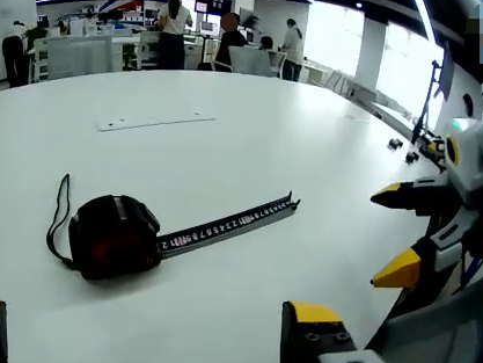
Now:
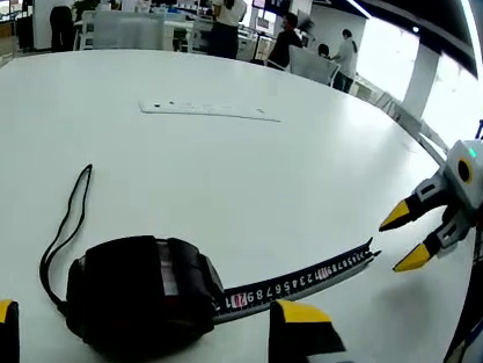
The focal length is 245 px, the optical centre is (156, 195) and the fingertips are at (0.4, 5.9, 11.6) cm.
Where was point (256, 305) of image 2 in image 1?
[193, 243]
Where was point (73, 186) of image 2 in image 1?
[57, 191]
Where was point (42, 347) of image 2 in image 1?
[53, 291]
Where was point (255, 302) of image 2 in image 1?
[192, 241]
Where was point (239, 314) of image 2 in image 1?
[181, 250]
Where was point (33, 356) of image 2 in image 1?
[47, 298]
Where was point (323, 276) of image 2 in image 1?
[247, 221]
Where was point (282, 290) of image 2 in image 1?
[212, 233]
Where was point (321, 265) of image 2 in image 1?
[243, 214]
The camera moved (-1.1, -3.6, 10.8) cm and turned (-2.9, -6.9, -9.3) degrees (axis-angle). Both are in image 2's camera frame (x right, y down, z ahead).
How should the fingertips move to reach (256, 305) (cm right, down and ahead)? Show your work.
Same point in image 1: (193, 243)
Lens distortion: too large to triangulate
Depth ≈ 16.8 cm
Right of the camera ≈ 7.9 cm
Down from the camera ≈ 8.7 cm
Offset = (right, down, depth) - fingertips = (7.9, 8.7, 16.8) - (0.4, 5.9, 11.6) = (7.5, 2.8, 5.2) cm
Between the fingers? no
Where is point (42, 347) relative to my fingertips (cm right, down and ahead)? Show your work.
Same point in image 1: (53, 291)
Lens distortion: too large to triangulate
Depth ≈ 13.5 cm
Right of the camera ≈ -8.0 cm
Down from the camera ≈ 10.7 cm
Offset = (right, down, depth) - fingertips = (-8.0, 10.7, 13.5) - (0.4, 5.9, 11.6) = (-8.4, 4.8, 1.9) cm
Between the fingers? no
